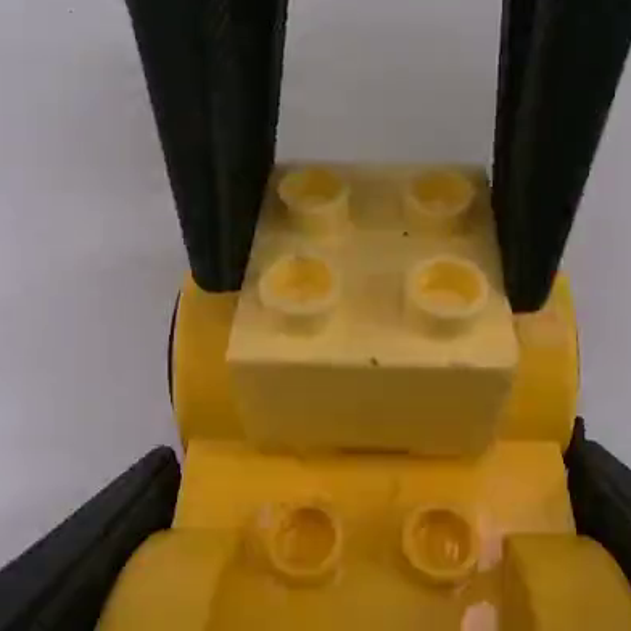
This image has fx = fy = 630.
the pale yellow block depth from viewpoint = 69 millimetres.
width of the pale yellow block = 31 millimetres.
